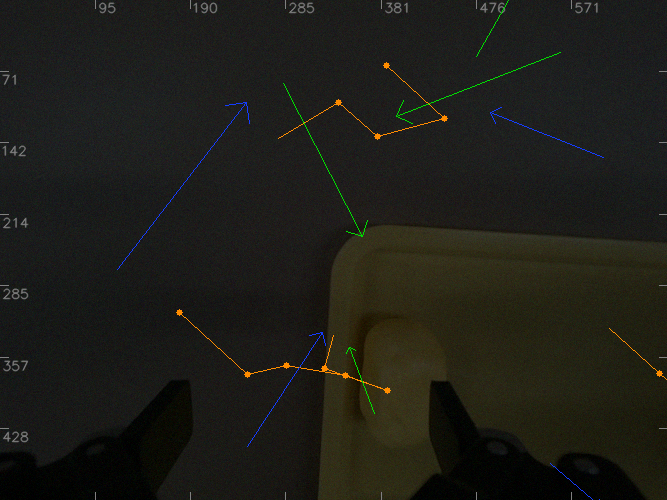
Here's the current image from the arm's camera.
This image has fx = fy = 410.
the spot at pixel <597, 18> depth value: 25.0 centimetres
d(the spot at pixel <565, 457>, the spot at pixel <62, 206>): 33.4 centimetres
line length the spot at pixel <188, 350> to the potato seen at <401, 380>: 16.7 centimetres
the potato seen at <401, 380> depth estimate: 26.3 centimetres
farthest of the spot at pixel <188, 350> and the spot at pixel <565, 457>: the spot at pixel <188, 350>
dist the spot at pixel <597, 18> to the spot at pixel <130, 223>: 34.0 centimetres
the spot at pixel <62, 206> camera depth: 29.4 centimetres
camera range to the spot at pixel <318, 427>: 32.4 centimetres
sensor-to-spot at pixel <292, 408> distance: 32.1 centimetres
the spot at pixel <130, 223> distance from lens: 29.4 centimetres
